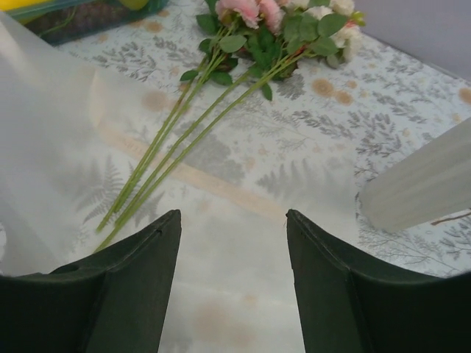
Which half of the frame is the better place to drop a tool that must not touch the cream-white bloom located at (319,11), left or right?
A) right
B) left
B
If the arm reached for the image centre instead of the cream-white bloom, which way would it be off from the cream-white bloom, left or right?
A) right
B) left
B
